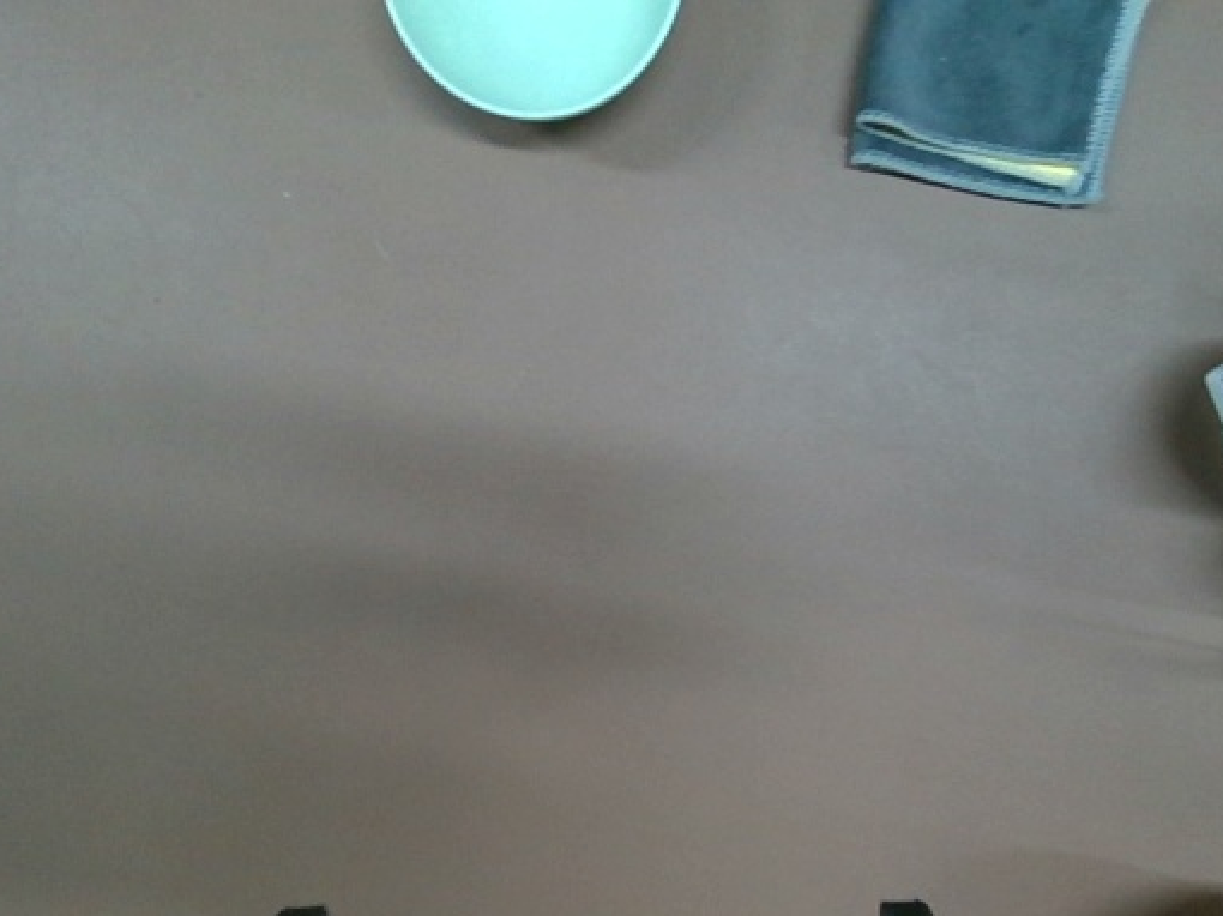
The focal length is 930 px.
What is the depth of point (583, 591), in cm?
50.8
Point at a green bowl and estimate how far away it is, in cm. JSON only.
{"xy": [516, 58], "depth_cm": 44.7}
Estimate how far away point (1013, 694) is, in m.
0.51
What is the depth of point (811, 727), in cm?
51.7
